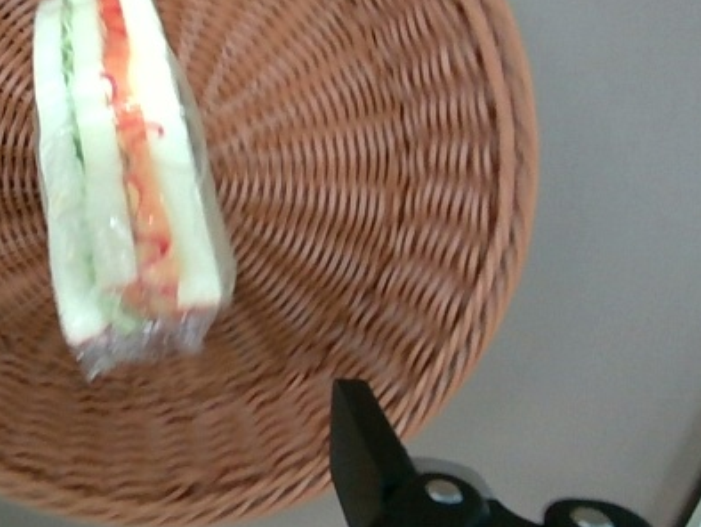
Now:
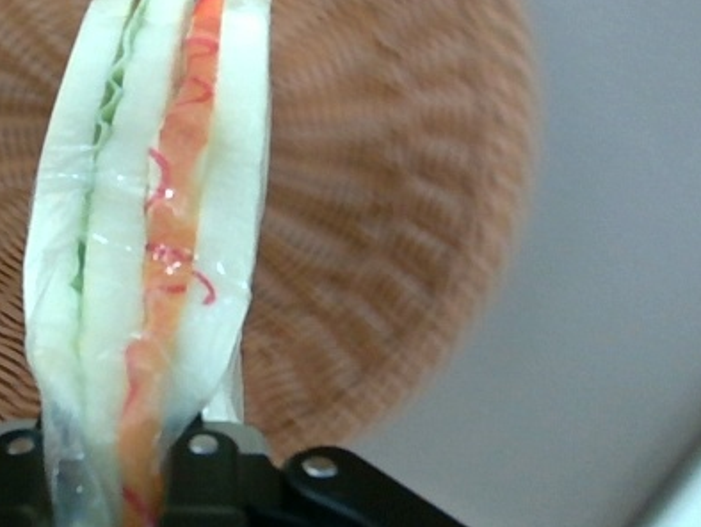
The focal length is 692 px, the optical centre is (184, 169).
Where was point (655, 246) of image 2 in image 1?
[660, 226]
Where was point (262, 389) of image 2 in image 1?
[309, 406]
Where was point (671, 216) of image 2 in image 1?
[671, 196]
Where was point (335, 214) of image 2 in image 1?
[357, 228]
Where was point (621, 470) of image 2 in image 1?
[663, 451]
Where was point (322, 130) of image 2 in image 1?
[337, 150]
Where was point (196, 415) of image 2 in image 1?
moved
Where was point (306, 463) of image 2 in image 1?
on the gripper
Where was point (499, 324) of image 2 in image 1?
[525, 319]
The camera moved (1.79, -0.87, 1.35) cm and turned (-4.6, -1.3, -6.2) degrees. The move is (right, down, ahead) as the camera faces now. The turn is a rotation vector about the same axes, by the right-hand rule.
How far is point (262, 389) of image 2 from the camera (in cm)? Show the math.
Same point in image 1: (309, 406)
Lens distortion: small
With the camera's turn undone = (309, 406) rotated by (4.6, 1.3, 6.2) degrees = (299, 359)
Disparity in x = 299 - 262 = 37 px
Pixels from centre = 299 - 184 = 115 px
Depth = (focal length * move right - pixels from centre * move ahead) / disparity = (692 * 1.79 - 115 * 1.35) / 37 = (1238.68 - 155.25) / 37 = 1083.43 / 37 = 29.3 cm
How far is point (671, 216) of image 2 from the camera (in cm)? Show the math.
Same point in image 1: (671, 196)
Lens distortion: small
With the camera's turn undone = (671, 196) rotated by (4.6, 1.3, 6.2) degrees = (690, 195)
Disparity in y = 195 - 216 = -21 px
Pixels from centre = 195 - 169 = 26 px
Depth = (focal length * move down - pixels from centre * move ahead) / disparity = (692 * (-0.87) - 26 * 1.35) / (-21) = (-602.04 - 35.1) / (-21) = -637.14 / (-21) = 30.3 cm
